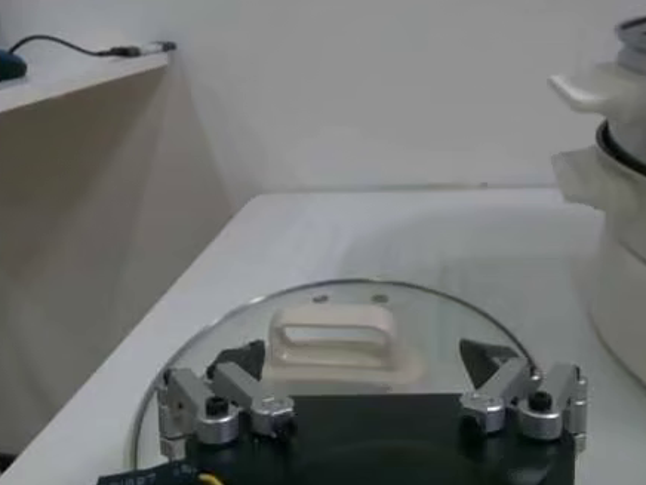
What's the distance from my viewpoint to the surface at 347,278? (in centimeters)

48.6 cm

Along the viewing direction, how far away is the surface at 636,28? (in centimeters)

33.2 cm

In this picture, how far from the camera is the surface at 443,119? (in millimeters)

629 mm

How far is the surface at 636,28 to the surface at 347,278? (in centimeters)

31.2 cm

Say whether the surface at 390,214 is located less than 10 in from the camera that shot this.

no

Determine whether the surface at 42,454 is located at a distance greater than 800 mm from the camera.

no

